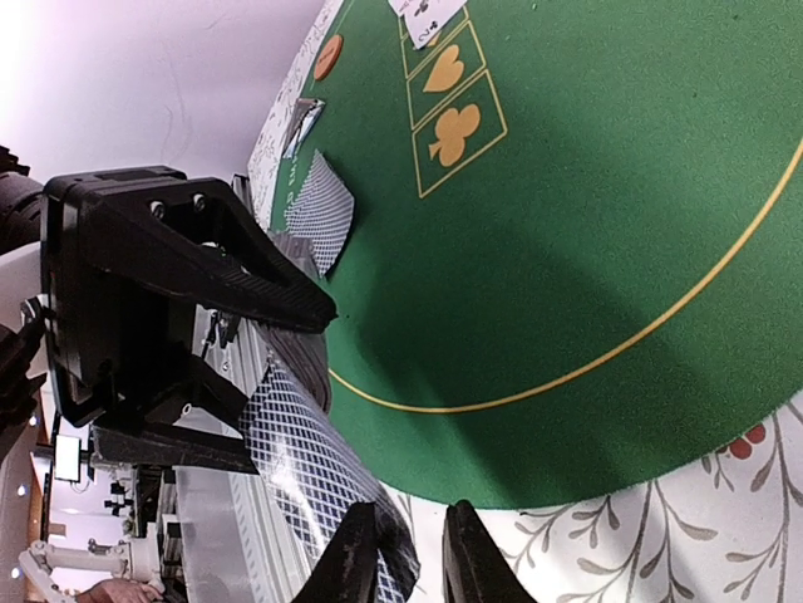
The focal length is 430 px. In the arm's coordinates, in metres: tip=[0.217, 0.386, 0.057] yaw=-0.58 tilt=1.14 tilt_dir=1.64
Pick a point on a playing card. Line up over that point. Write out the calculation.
Playing card: at (428, 18)
Going straight down, the gripper lands at: (530, 496)
Error right in the picture: about -0.021 m
Error up in the picture: about 0.253 m
Picture right, in the arm's axes = (cos(yaw), sin(yaw)) = (cos(-0.58), sin(-0.58)) = (0.836, -0.548)
Picture up, in the arm's axes = (-sin(yaw), cos(yaw)) = (0.548, 0.836)
Move = error right * picture right + error up * picture up = -0.021 * (0.836, -0.548) + 0.253 * (0.548, 0.836) = (0.121, 0.223) m
Goal = tip + move = (0.217, 0.386) + (0.121, 0.223) = (0.338, 0.609) m
Distance to move = sqrt(0.121^2 + 0.223^2) = 0.254 m
Already lined up (within 0.02 m)? 0.254 >= 0.02, so no
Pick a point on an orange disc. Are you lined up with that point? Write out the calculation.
Orange disc: at (330, 53)
Going straight down, the gripper lands at: (530, 496)
Error right in the picture: about -0.152 m
Error up in the picture: about 0.358 m
Picture right, in the arm's axes = (cos(yaw), sin(yaw)) = (cos(-0.58), sin(-0.58)) = (0.836, -0.548)
Picture up, in the arm's axes = (-sin(yaw), cos(yaw)) = (0.548, 0.836)
Move = error right * picture right + error up * picture up = -0.152 * (0.836, -0.548) + 0.358 * (0.548, 0.836) = (0.069, 0.383) m
Goal = tip + move = (0.217, 0.386) + (0.069, 0.383) = (0.286, 0.769) m
Distance to move = sqrt(0.069^2 + 0.383^2) = 0.389 m
Lined up (within 0.02 m)? 0.389 >= 0.02, so no
